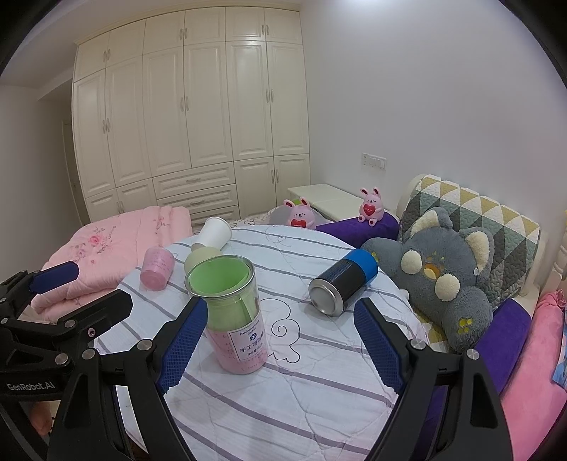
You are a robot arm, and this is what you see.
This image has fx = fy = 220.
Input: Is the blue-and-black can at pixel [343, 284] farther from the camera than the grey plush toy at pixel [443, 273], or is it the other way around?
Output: The grey plush toy, it's more distant.
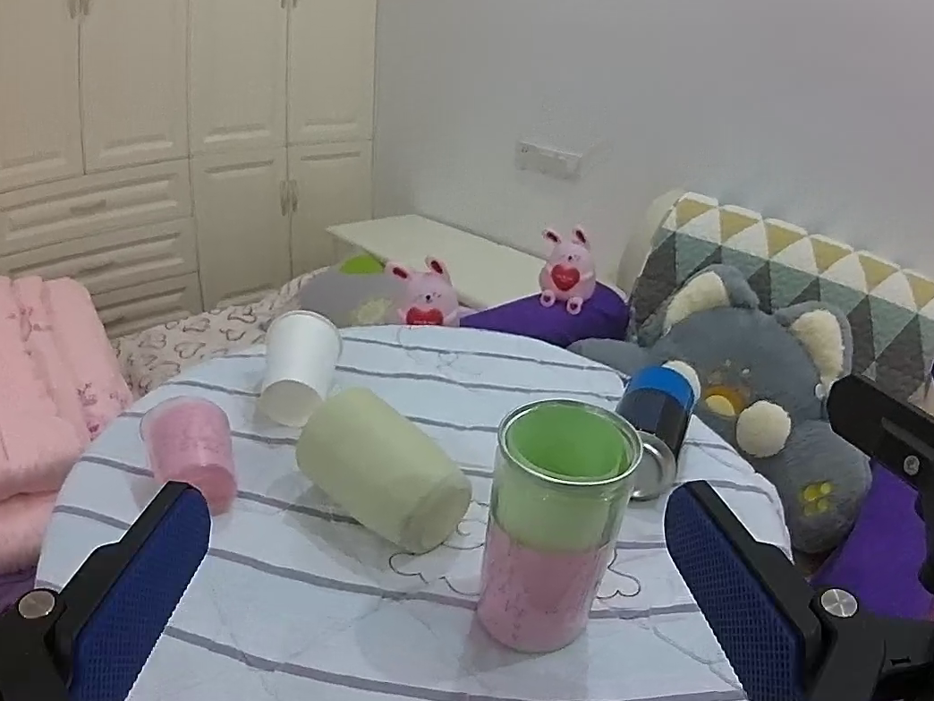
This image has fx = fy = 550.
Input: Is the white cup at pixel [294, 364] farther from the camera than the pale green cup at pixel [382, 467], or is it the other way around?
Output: The white cup, it's more distant.
